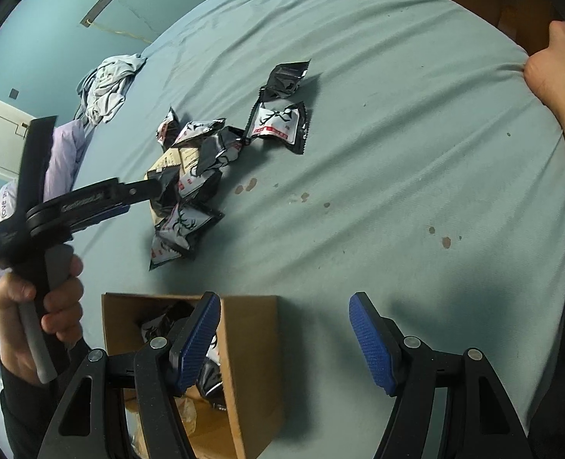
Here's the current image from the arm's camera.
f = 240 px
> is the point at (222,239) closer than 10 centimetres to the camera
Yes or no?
No.
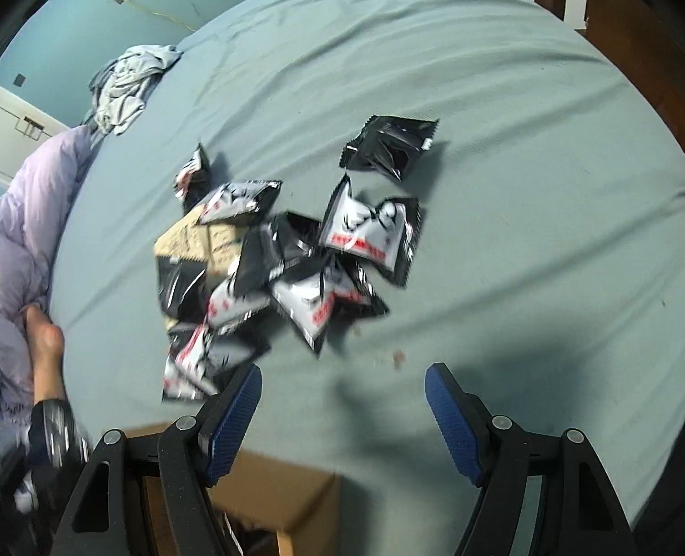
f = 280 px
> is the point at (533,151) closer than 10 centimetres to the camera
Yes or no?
No.
